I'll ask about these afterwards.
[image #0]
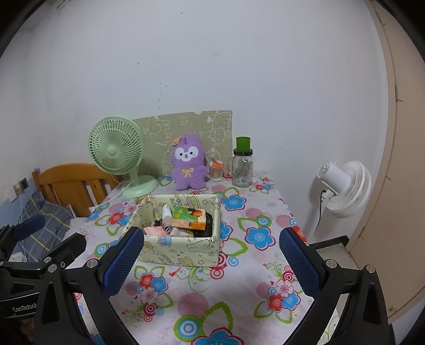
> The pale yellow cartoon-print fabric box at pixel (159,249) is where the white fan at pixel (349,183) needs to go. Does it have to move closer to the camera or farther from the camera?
Closer.
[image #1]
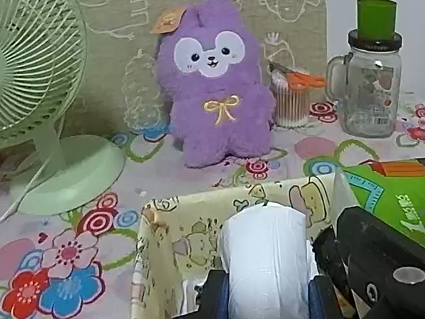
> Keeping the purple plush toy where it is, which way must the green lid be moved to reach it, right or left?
Left.
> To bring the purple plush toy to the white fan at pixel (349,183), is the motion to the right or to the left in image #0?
Right.
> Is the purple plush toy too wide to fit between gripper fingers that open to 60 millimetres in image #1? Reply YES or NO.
YES.
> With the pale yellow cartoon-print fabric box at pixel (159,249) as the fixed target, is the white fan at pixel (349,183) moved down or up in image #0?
Down.
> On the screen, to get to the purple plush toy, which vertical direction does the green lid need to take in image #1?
Down.
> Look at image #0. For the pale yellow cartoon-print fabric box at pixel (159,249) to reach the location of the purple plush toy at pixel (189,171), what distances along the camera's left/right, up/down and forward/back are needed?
Right: 20 millimetres, up: 173 millimetres, forward: 317 millimetres.
